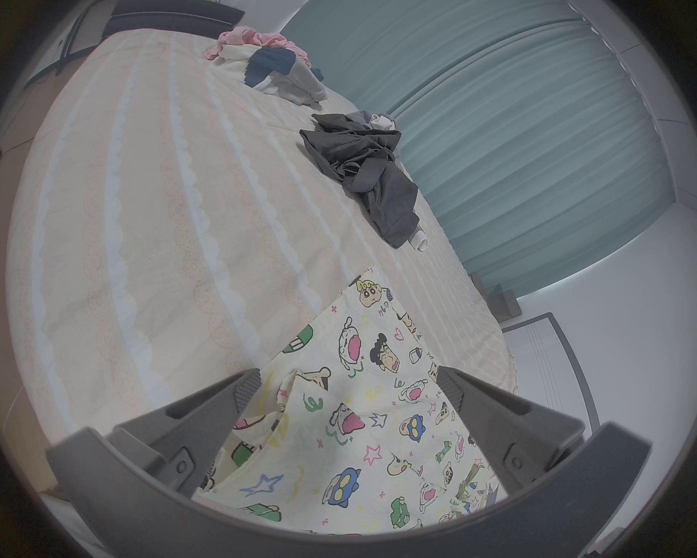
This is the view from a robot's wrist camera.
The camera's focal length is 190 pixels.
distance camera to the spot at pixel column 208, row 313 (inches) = 4.8
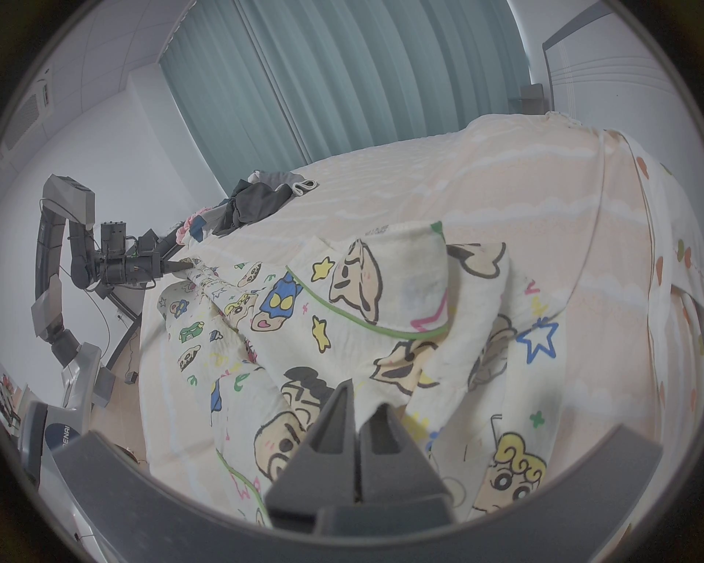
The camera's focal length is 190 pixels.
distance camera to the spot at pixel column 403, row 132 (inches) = 42.4
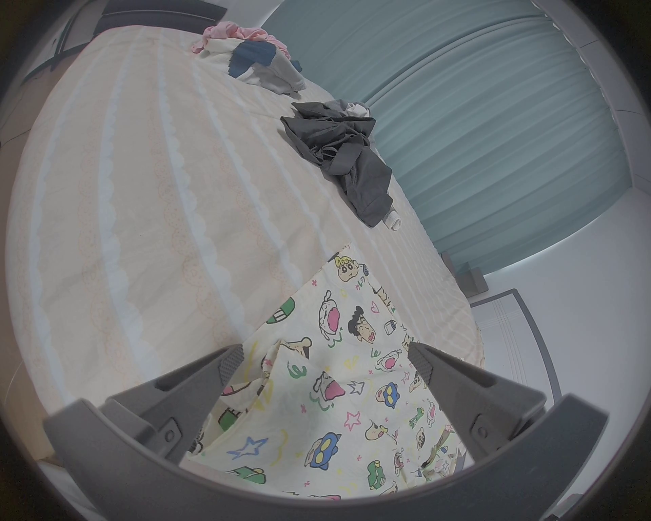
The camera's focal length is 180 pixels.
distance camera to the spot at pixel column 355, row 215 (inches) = 14.6
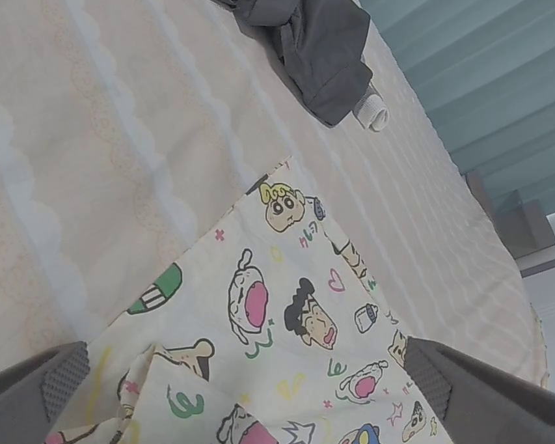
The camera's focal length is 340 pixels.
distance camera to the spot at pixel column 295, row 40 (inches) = 12.5
